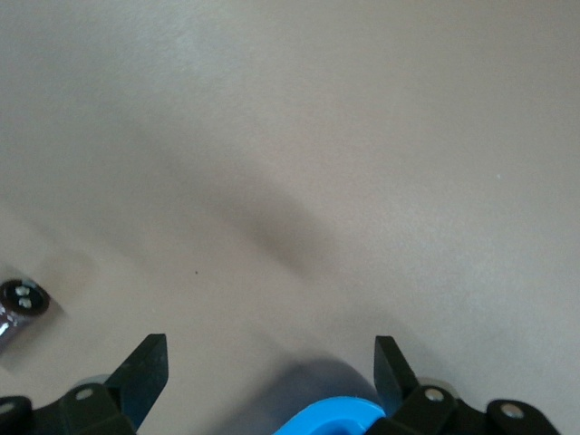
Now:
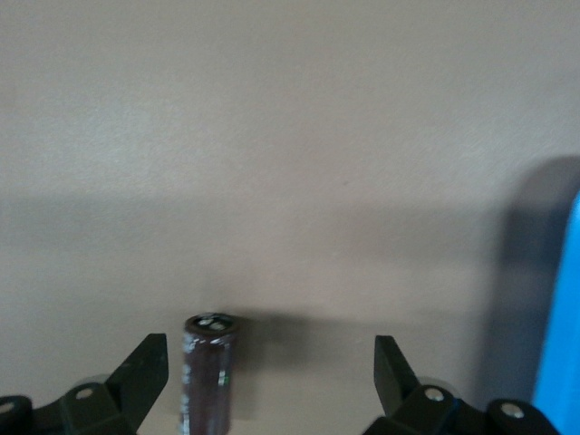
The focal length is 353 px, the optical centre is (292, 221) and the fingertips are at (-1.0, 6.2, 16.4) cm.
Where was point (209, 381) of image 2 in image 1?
out of view
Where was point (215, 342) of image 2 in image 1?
[10, 316]
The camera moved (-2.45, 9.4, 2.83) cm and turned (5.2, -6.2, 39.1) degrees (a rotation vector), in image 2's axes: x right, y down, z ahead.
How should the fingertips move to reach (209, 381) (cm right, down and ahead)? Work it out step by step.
Match in image 1: out of view, so can't triangulate
Depth ≈ 18.0 cm
Right of the camera ≈ -4.3 cm
Down from the camera ≈ 8.3 cm
Offset = (right, down, depth) - fingertips = (-4.3, 8.3, 18.0) - (-1.0, 6.2, 16.4) = (-3.3, 2.1, 1.6) cm
Is that point where the fingertips would close? no
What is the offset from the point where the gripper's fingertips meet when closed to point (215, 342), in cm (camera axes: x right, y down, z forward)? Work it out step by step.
Match in image 1: (10, 316)
Lens distortion: small
Corrected for the turn = (10, 316) rotated by (-5.2, 6.2, -39.1) degrees = (181, 486)
Shift in y = 486 - 342 = 144 px
Pixels from centre = 486 - 221 = 265 px
Depth = (focal length * move down - pixels from centre * move ahead) / shift = (353 * 9.4 - 265 * 2.83) / 144 = (3318.2 - 749.95) / 144 = 2568.25 / 144 = 17.8 cm
Right of the camera = (x - centre x) * depth / focal length = (215 - 292) * 17.8 / 353 = -3.9 cm
Down from the camera = (y - centre y) * depth / focal length = (342 - 221) * 17.8 / 353 = 6.1 cm
Offset = (right, down, depth) - fingertips = (-3.9, 6.1, 17.8) - (-1.0, 6.2, 16.4) = (-2.9, -0.1, 1.4) cm
Is that point where the fingertips would close? maybe
